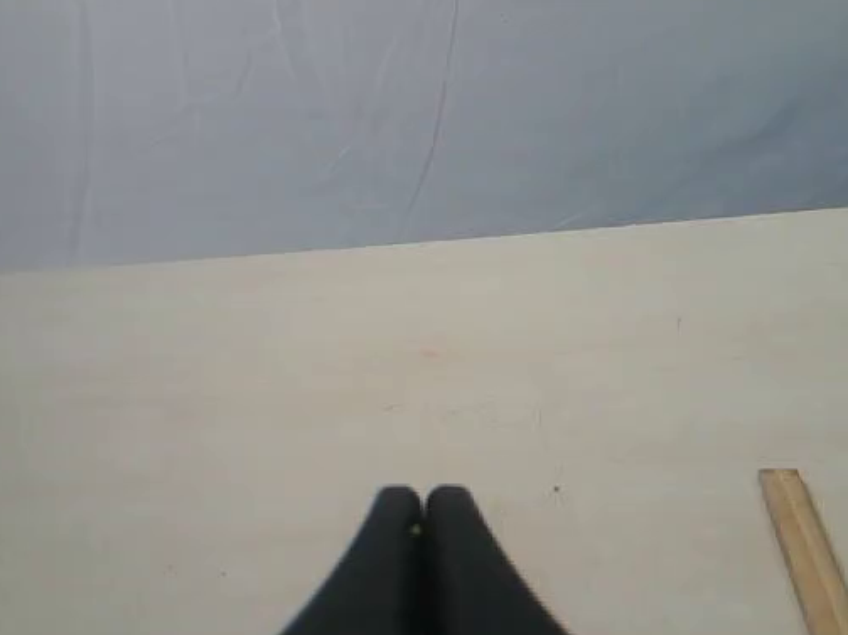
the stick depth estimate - 36 centimeters
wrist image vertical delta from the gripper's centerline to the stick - Down: 15 centimeters
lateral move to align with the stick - Right: 17 centimeters
